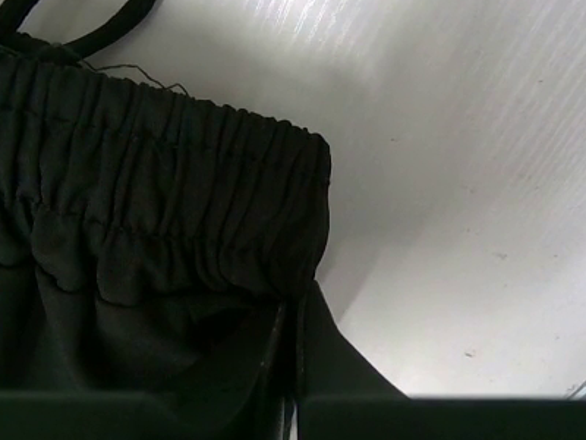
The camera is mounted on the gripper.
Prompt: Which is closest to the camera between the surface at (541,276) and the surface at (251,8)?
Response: Between the surface at (541,276) and the surface at (251,8), the one that comes first in depth is the surface at (251,8).

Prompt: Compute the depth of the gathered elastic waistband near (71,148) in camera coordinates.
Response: From the viewpoint of this photo, the gathered elastic waistband near (71,148) is 123 millimetres away.

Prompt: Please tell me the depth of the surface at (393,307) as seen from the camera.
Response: The distance from the camera to the surface at (393,307) is 180 millimetres.

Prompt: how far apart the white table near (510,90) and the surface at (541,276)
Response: The surface at (541,276) lies at a distance from the white table near (510,90) of about 63 millimetres.

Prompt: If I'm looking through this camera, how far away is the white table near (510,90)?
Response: The scene depth at the white table near (510,90) is 138 millimetres.

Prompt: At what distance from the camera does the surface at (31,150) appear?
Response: In this image, the depth of the surface at (31,150) is roughly 123 millimetres.

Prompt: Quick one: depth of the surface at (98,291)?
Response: The range from the camera to the surface at (98,291) is 129 millimetres.

